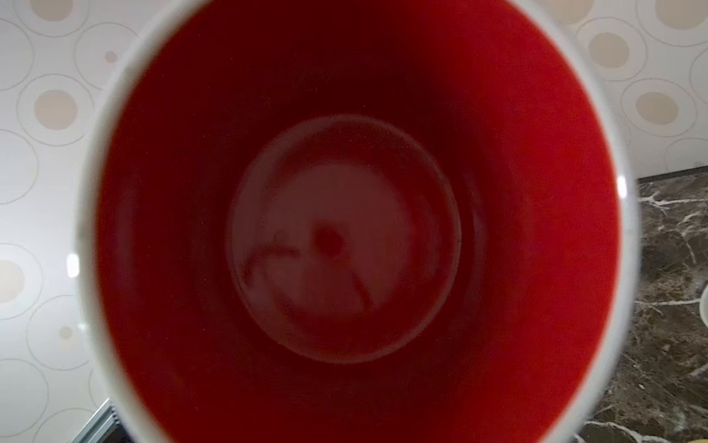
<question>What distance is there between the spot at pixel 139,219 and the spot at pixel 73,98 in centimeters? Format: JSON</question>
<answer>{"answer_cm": 74.4}</answer>
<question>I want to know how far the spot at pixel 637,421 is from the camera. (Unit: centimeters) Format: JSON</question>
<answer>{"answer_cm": 42.9}</answer>
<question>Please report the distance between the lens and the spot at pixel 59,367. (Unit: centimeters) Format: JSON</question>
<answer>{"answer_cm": 65.3}</answer>
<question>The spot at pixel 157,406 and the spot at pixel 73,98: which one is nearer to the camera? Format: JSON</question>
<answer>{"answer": "spot at pixel 157,406"}</answer>
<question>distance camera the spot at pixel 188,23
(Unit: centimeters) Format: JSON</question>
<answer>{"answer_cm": 6.4}</answer>
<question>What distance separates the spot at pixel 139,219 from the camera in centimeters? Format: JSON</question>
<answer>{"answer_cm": 7.5}</answer>
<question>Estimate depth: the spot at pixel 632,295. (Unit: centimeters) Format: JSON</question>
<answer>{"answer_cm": 6.1}</answer>
